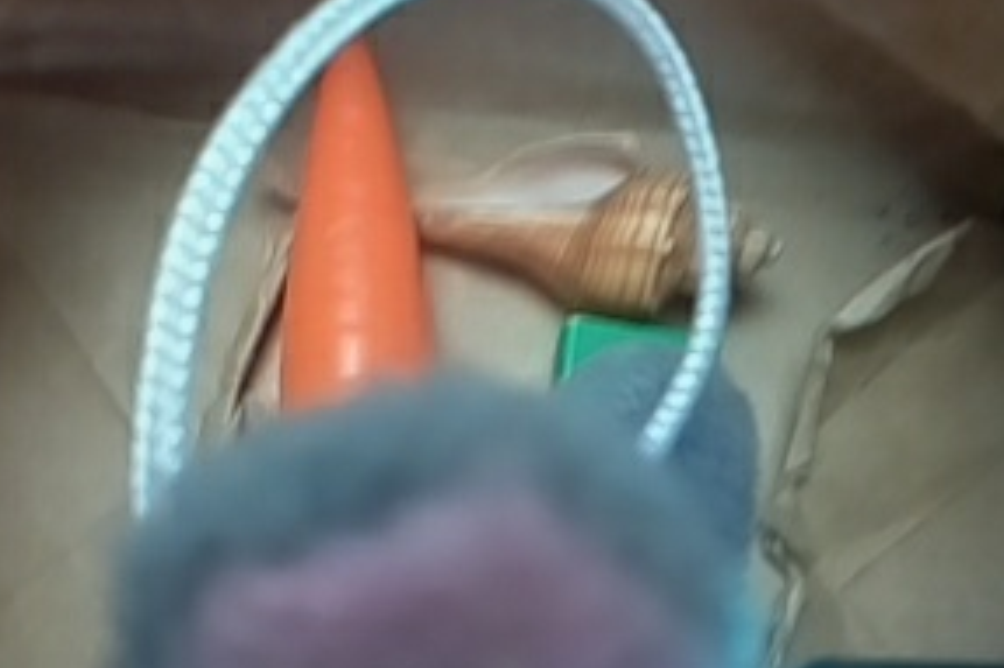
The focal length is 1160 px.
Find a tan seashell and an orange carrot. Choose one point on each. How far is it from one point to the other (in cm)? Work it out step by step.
Tan seashell: pixel (613, 257), depth ≈ 21.3 cm
Orange carrot: pixel (358, 316), depth ≈ 21.2 cm
Gap in the image plane ≈ 4.8 cm
Depth gap = 21.3 − 21.2 = 0.1 cm
Total distance = √(gap in the image plane² + depth gap²) = √(4.8² + 0.1²) = 4.8 cm
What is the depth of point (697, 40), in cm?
23.3
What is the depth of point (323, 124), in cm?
23.0
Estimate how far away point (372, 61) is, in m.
0.239
